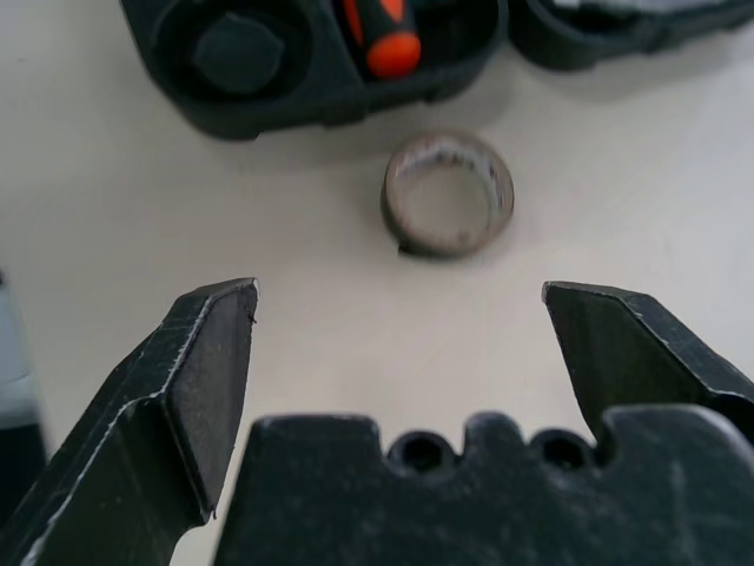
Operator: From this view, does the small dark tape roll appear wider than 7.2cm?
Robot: no
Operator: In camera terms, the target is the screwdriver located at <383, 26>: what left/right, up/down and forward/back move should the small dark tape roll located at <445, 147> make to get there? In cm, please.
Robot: 2.5 left, 4.4 up and 0.9 back
